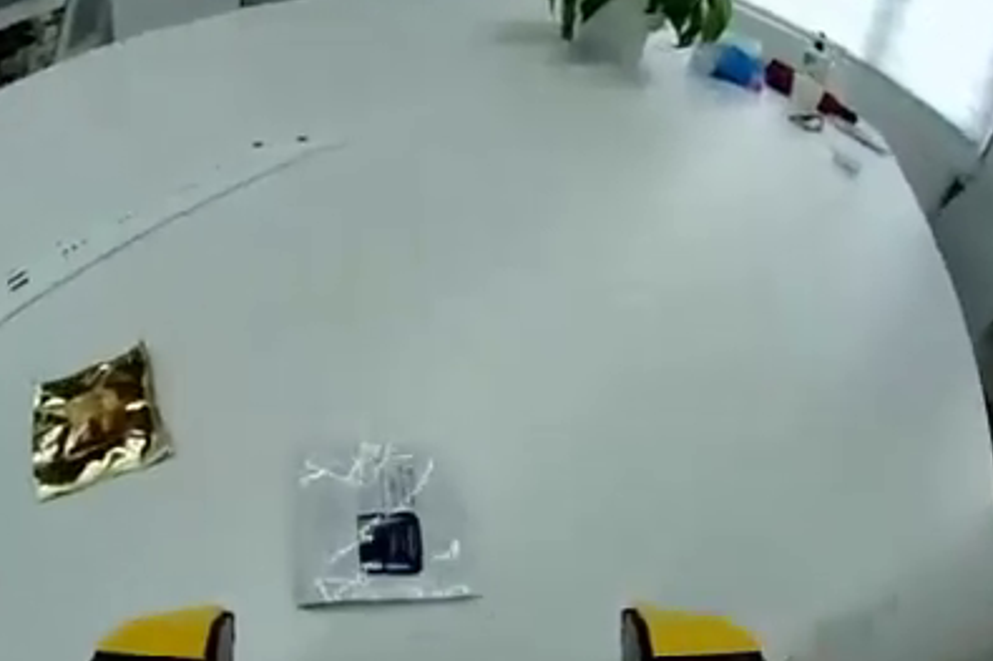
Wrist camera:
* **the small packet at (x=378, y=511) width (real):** 0.06 m
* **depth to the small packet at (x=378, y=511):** 0.19 m
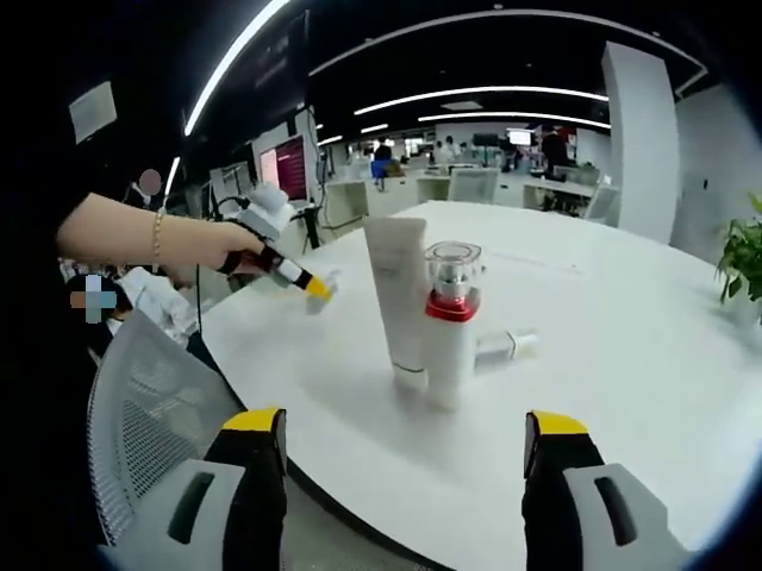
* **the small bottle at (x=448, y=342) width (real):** 0.04 m
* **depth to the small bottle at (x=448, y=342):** 0.19 m
